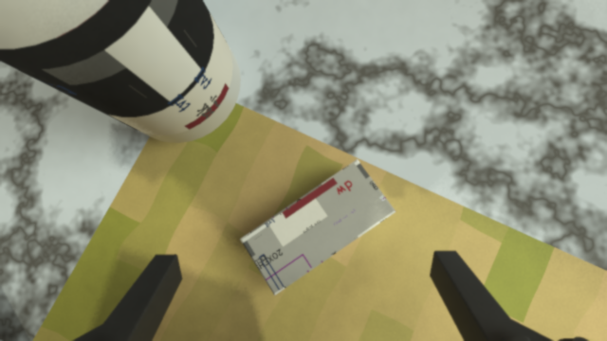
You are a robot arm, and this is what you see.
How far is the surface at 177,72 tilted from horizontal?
90 deg

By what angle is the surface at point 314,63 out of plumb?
90 deg

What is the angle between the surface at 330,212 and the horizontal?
0 deg

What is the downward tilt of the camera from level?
79 deg

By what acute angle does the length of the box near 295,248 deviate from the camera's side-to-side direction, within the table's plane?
34 deg

